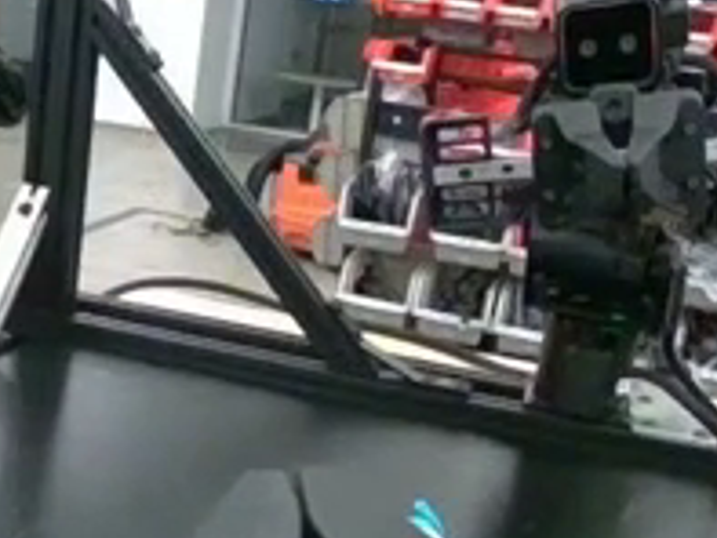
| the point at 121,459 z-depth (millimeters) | 626 |
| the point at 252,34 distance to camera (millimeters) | 4755 |
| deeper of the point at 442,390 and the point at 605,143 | point at 442,390 |
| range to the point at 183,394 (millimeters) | 740 |
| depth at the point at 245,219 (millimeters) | 781 |
